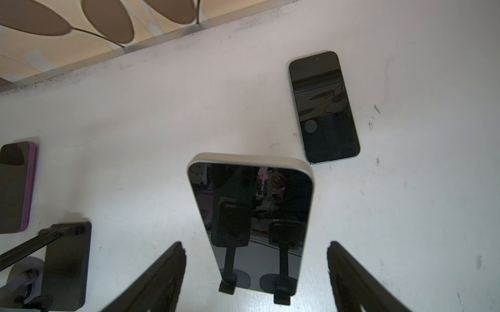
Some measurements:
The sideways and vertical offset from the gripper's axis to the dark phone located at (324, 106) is 9.9 cm to the right and 3.1 cm up.
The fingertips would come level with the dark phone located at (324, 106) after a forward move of 19.0 cm.
